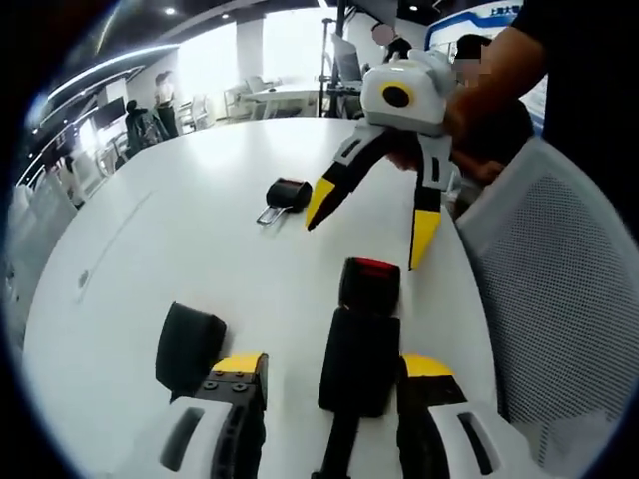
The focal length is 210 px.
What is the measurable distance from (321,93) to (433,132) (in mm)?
1674

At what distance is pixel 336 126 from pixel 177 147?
54.1cm

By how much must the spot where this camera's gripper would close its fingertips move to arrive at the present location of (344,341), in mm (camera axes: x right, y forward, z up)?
(6, 16, 2)

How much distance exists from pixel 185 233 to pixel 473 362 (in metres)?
0.362

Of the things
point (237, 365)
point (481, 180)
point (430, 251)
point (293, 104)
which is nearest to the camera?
point (237, 365)

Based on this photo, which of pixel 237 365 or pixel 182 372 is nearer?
pixel 237 365

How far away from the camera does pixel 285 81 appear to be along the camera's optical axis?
2726mm

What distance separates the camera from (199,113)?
2.635 meters

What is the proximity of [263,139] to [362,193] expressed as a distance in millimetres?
337

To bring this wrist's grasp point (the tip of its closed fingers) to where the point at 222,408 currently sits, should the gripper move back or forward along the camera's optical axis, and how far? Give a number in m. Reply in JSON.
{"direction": "back", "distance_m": 0.066}

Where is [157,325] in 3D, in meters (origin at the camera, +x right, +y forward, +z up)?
(-0.176, 0.153, -0.070)

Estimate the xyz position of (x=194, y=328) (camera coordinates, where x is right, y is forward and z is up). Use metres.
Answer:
(-0.103, 0.129, -0.055)

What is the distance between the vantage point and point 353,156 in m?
0.180

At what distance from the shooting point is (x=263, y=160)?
0.363 m

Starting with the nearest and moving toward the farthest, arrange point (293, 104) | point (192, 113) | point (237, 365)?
point (237, 365) → point (293, 104) → point (192, 113)

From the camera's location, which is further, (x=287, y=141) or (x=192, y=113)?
(x=192, y=113)

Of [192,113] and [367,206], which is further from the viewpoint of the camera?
[192,113]

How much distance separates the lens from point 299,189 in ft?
0.803

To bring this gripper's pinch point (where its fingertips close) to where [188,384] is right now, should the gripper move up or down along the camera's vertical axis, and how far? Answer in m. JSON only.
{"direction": "down", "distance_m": 0.035}

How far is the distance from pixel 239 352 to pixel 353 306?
0.102m

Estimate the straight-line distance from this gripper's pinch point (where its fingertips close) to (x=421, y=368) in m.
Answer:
0.051

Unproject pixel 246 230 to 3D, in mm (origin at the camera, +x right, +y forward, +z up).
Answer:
(-101, 238, 32)

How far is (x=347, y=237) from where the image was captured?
234 millimetres

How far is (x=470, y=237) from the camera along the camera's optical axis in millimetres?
247

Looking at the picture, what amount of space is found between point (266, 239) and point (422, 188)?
16.9 cm

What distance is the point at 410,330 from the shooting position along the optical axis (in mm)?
165

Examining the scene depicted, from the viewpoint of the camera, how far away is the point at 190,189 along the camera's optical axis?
0.307 meters
